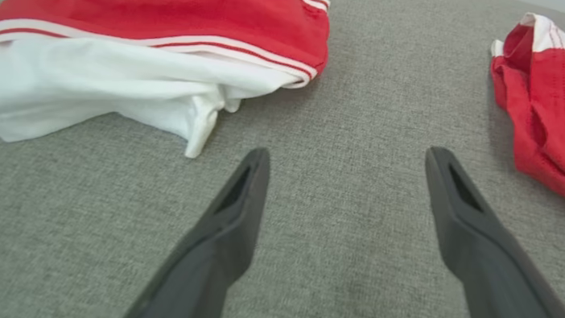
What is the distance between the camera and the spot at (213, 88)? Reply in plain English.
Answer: In camera coordinates, the spot at (213, 88) has a depth of 17.0 centimetres.
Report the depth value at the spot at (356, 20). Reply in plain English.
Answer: The distance between the lens and the spot at (356, 20) is 26.4 centimetres.
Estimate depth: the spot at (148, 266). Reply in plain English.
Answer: Measured from the camera, the spot at (148, 266) is 15.6 centimetres away.
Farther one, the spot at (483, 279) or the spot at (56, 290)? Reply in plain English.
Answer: Seen from the camera, of the spot at (483, 279) and the spot at (56, 290) the further one is the spot at (56, 290).
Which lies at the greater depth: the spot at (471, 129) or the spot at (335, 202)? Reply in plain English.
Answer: In terms of distance to the camera, between the spot at (471, 129) and the spot at (335, 202) the larger belongs to the spot at (471, 129).
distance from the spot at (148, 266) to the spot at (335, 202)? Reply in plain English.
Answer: Between the spot at (148, 266) and the spot at (335, 202), the distance is 7.5 centimetres.
